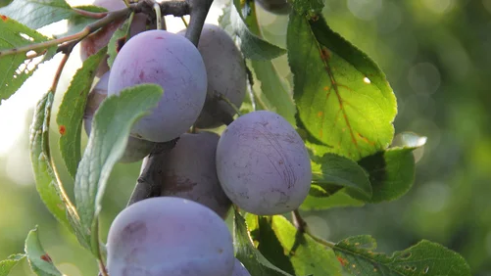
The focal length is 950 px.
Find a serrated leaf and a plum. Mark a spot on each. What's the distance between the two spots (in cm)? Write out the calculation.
Serrated leaf: pixel (110, 145), depth ≈ 28.4 cm
Plum: pixel (169, 253), depth ≈ 28.1 cm
Offset in the image plane ≈ 3.7 cm
Depth offset = 28.4 − 28.1 = 0.3 cm
Total distance = √(offset in the image plane² + depth offset²) = √(3.7² + 0.3²) = 3.7 cm
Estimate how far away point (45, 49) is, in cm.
35.3
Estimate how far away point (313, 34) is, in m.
0.393
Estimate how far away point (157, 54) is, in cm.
32.0
